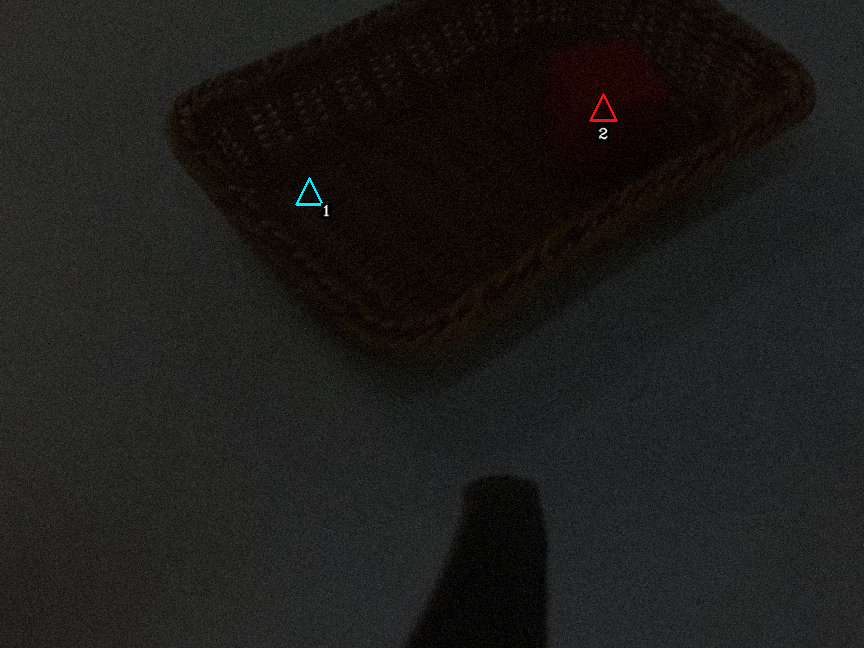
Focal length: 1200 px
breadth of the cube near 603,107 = 7.2 cm
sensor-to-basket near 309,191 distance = 63.0 cm
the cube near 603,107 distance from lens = 60.2 cm
